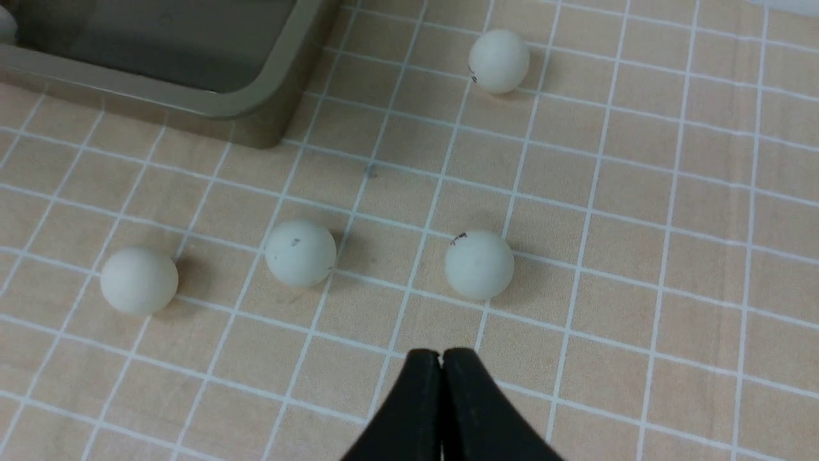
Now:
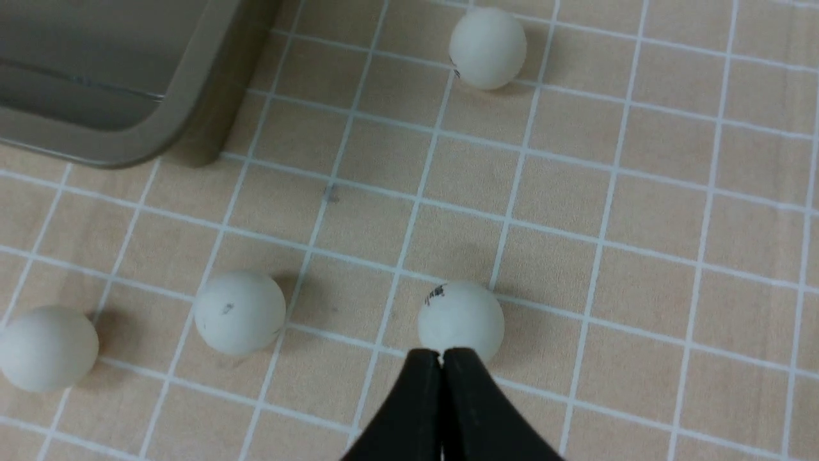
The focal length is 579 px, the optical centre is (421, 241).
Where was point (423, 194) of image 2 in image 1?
[445, 173]
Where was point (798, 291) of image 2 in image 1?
[747, 249]
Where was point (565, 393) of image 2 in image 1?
[563, 324]
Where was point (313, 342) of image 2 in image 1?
[356, 285]
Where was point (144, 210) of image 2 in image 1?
[216, 181]
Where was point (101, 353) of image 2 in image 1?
[178, 291]
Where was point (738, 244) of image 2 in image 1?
[699, 213]
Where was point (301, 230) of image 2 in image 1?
[346, 199]
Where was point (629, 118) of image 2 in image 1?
[610, 118]
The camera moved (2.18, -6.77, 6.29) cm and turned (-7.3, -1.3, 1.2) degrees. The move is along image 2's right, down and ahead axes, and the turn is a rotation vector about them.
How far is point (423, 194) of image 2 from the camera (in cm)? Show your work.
Same point in image 1: (445, 173)
Lens distortion: small
Corrected for the turn = (445, 173) rotated by (7.3, 1.3, -1.2) degrees = (457, 96)
Shift in y = 96 - 194 = -98 px
Pixels from centre = 96 - 241 = -145 px
Depth = (focal length · move down - pixels from centre · move ahead) / shift = (579 · (-6.77) - (-145) · 6.29) / (-98) = (-3919.83 - (-912.05)) / (-98) = -3007.78 / (-98) = 30.7 cm
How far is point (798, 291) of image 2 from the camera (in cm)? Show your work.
Same point in image 1: (747, 249)
Lens distortion: small
Corrected for the turn = (747, 249) rotated by (7.3, 1.3, -1.2) degrees = (766, 167)
Shift in y = 167 - 291 = -124 px
Pixels from centre = 167 - 241 = -74 px
Depth = (focal length · move down - pixels from centre · move ahead) / shift = (579 · (-6.77) - (-74) · 6.29) / (-124) = (-3919.83 - (-465.46)) / (-124) = -3454.37 / (-124) = 27.9 cm
